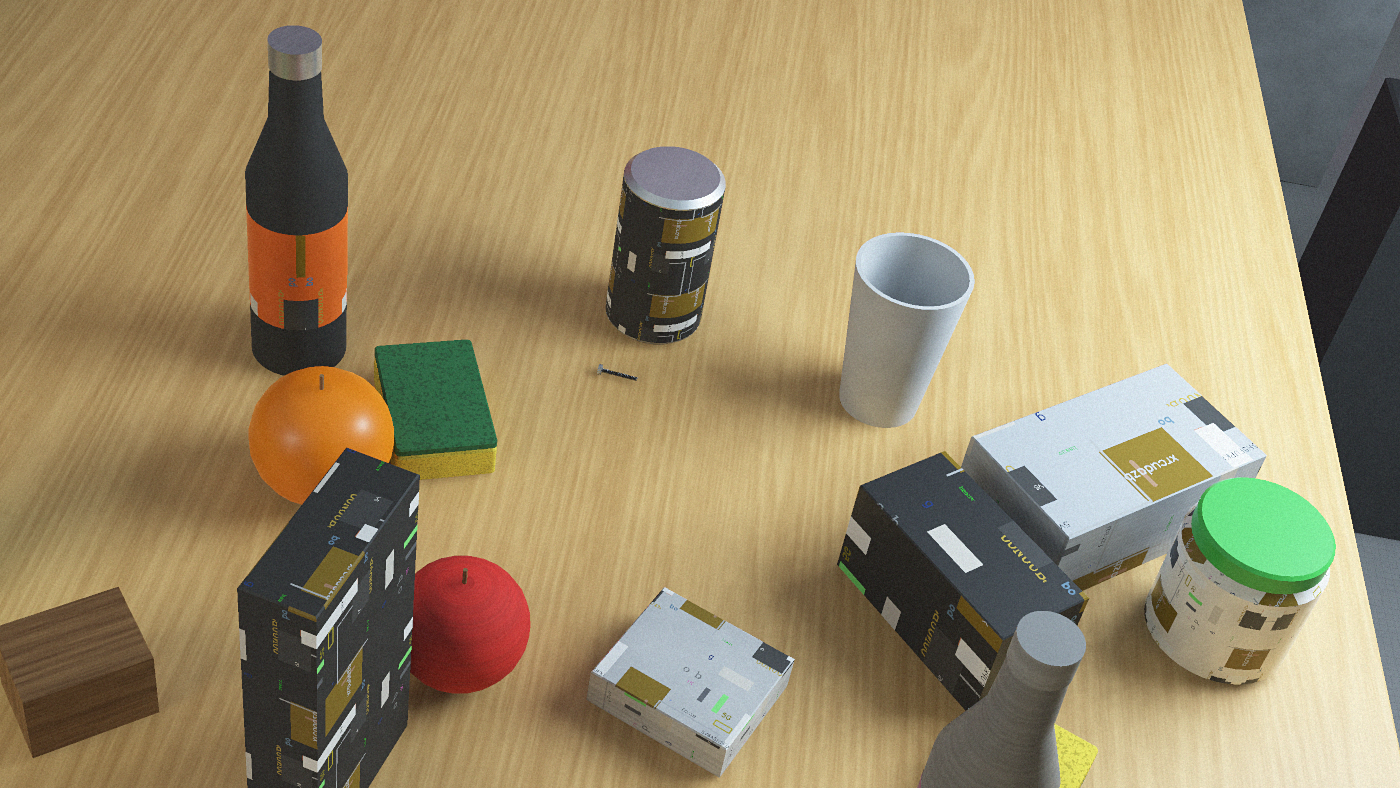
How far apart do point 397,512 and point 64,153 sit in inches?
23.55

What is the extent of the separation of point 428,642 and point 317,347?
0.883ft

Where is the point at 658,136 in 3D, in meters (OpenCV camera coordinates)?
(-0.032, -0.200, 1.393)

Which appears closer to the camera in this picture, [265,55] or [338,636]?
[338,636]

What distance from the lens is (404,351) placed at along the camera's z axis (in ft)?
3.715

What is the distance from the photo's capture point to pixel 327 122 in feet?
4.416

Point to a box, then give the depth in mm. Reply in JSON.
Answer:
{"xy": [1110, 471], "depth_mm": 1090}

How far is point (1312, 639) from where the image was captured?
110.1 centimetres

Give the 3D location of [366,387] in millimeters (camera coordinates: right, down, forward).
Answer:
(-194, -4, 1046)

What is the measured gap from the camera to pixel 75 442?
1076 millimetres

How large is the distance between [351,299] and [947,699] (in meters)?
0.479

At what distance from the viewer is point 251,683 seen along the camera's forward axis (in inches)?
31.85

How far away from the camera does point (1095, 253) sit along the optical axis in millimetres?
1362

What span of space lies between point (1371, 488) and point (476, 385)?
157.6cm

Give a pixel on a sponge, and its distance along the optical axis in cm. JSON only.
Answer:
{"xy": [436, 408], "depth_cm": 109.9}

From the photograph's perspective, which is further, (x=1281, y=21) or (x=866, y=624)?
(x=1281, y=21)

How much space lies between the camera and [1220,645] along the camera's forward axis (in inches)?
40.84

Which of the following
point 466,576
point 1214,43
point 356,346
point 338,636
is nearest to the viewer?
point 338,636

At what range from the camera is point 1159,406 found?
1.140 meters
